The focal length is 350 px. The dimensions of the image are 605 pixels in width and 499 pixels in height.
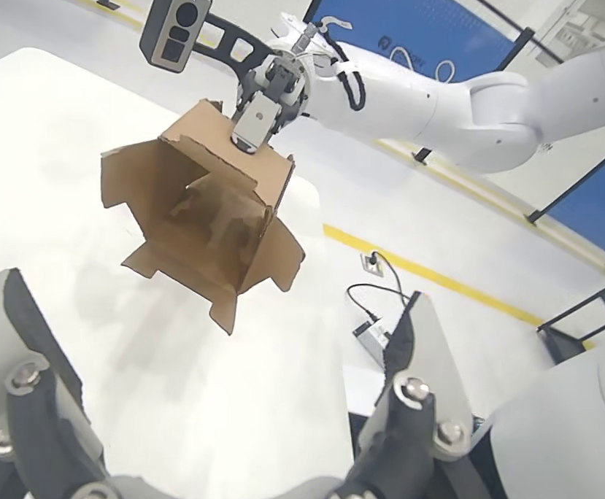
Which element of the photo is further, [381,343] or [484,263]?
[484,263]

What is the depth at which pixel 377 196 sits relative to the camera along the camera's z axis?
2493mm

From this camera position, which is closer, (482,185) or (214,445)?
(214,445)

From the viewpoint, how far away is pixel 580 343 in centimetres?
244.1

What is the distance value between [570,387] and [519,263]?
9.369 ft

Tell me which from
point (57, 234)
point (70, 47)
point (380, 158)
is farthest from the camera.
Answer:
point (380, 158)

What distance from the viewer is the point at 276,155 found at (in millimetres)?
263

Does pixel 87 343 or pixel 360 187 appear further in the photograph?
pixel 360 187

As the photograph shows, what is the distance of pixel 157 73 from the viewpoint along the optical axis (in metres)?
2.106

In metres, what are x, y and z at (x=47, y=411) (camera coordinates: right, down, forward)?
(-0.053, 0.034, 0.061)

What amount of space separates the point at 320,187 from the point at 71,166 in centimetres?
184.2

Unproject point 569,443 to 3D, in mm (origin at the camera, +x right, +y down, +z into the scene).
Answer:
(290, 210, 403)

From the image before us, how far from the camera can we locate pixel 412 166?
326.3 centimetres

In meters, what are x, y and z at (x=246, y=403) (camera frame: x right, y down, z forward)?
(-0.055, 0.155, 0.339)

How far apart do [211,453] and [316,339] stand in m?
0.211

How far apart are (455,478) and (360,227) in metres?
2.038

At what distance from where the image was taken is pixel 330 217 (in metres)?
2.010

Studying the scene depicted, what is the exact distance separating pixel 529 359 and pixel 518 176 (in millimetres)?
2239

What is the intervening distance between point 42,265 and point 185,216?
17.2 cm

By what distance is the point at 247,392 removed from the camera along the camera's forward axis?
0.348m

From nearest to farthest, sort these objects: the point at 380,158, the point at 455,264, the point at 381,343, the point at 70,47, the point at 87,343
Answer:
the point at 87,343, the point at 381,343, the point at 70,47, the point at 455,264, the point at 380,158

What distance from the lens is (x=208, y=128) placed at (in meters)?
0.230

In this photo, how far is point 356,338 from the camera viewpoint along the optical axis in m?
1.443
